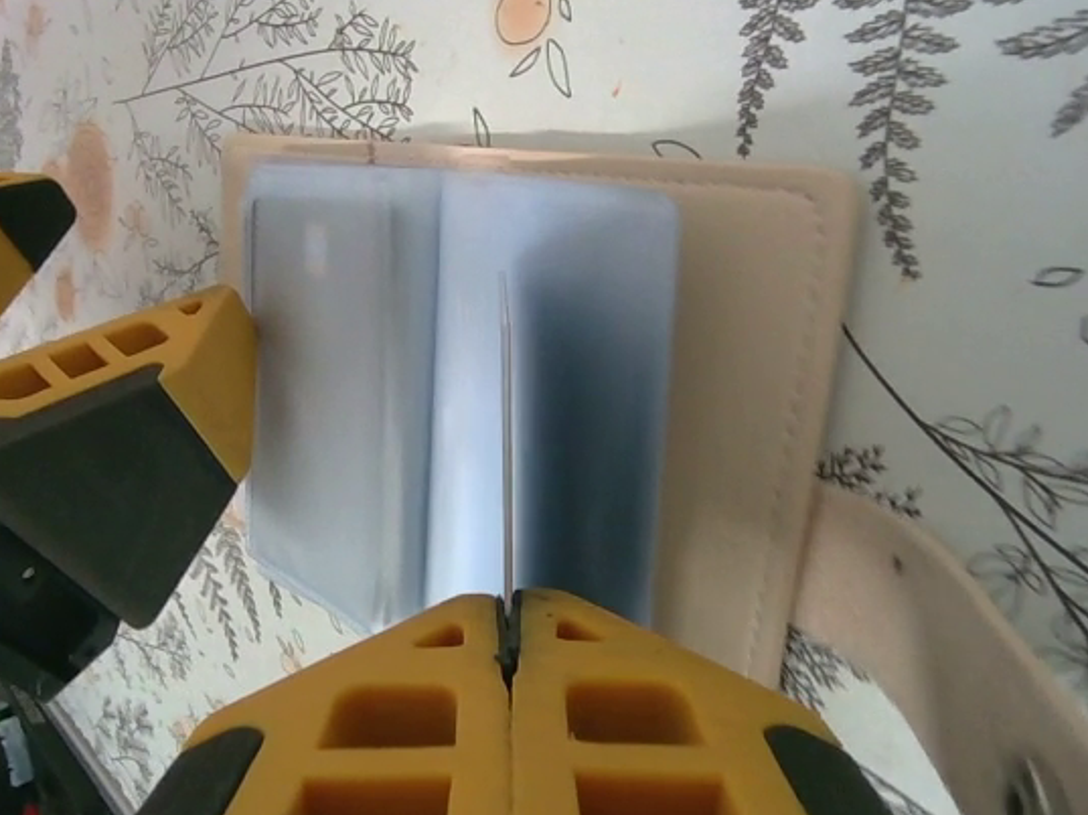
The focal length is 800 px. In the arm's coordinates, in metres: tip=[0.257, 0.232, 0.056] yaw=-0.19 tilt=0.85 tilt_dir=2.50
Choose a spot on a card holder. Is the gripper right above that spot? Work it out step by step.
Card holder: at (748, 367)
Going straight down, the gripper lands at: (707, 543)
Offset right in the picture: about 0.006 m
Offset up in the picture: about 0.028 m
Picture right, in the arm's axes = (cos(yaw), sin(yaw)) = (cos(-0.19), sin(-0.19)) = (0.982, -0.189)
Picture up, in the arm's axes = (-sin(yaw), cos(yaw)) = (0.189, 0.982)
Move = offset right * picture right + offset up * picture up = 0.006 * (0.982, -0.189) + 0.028 * (0.189, 0.982) = (0.011, 0.026) m
Target = tip + move = (0.257, 0.232) + (0.011, 0.026) = (0.268, 0.258) m
Length of the move = sqrt(0.011^2 + 0.026^2) = 0.028 m
Lined up (within 0.02 m)? 0.028 >= 0.02, so no
